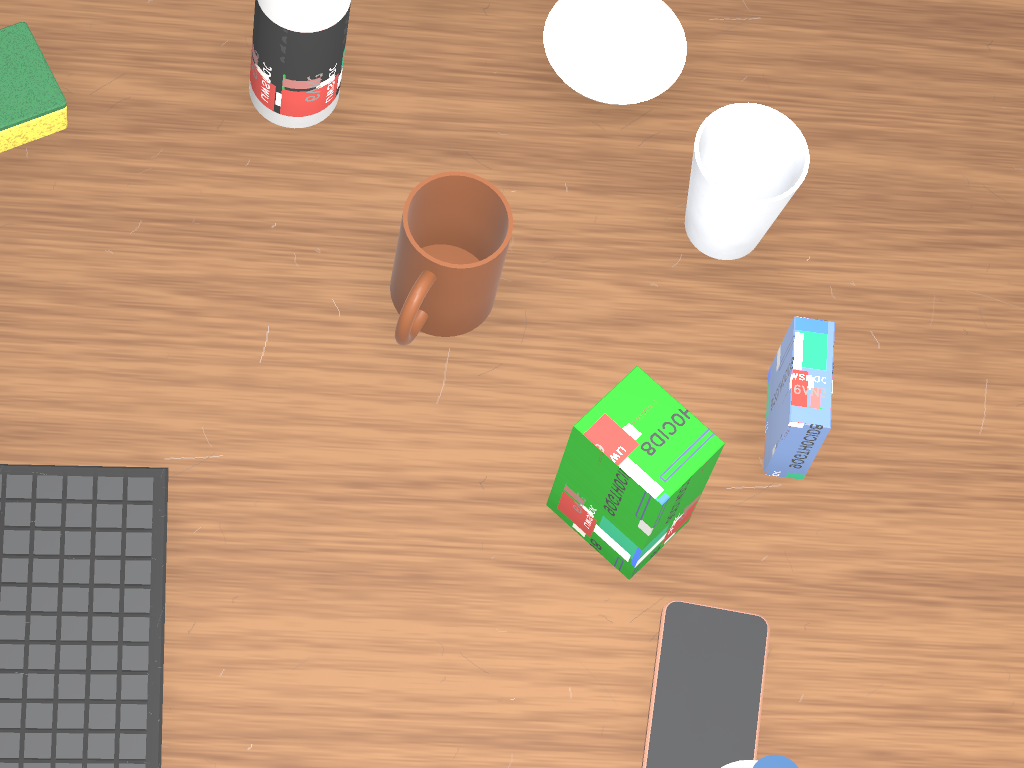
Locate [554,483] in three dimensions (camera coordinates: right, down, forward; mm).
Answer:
(27, 64, 1750)

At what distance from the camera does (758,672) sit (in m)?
1.741

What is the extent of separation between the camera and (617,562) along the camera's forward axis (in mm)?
1761

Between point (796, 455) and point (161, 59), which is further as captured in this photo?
point (161, 59)

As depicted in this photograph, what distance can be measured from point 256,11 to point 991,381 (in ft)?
1.829

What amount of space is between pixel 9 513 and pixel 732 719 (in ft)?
1.556

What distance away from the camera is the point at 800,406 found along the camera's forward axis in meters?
1.744

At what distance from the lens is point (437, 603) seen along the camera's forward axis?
1.743 m

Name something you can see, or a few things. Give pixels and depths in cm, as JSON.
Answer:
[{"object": "cup", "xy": [746, 169], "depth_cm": 187.4}, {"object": "bowl", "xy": [615, 48], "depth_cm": 194.1}]

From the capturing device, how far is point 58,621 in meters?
1.692

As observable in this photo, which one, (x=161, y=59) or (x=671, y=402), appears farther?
(x=161, y=59)

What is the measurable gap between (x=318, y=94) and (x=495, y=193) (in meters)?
0.163

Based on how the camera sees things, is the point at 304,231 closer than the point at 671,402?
No

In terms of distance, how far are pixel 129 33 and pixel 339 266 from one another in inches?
9.10

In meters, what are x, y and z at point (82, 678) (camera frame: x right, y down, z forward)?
(-0.264, 0.181, 1.675)

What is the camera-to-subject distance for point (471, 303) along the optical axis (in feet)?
5.877

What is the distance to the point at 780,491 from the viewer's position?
1809 millimetres

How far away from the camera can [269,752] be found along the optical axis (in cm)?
168.6
